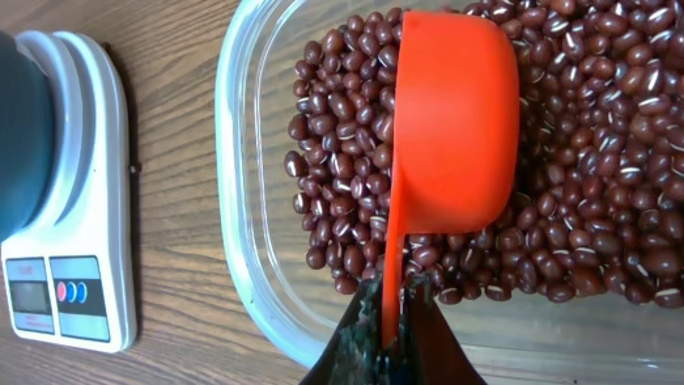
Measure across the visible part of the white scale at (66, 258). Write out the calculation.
Actual size ~ 21.1 cm
Opposite edges: (58, 33), (71, 344)
Apparent size = sqrt((71 - 58)**2 + (344 - 33)**2) = 311 px
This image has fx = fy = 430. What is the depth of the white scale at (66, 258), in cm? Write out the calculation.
Depth = focal length * actual size / apparent size = 430 * 21.1 / 311 = 29.2 cm
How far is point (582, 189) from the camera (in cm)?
12.2
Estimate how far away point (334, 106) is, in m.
0.13
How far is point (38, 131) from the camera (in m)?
0.24
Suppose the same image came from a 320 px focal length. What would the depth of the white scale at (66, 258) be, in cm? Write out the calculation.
Depth = focal length * actual size / apparent size = 320 * 21.1 / 311 = 21.7 cm
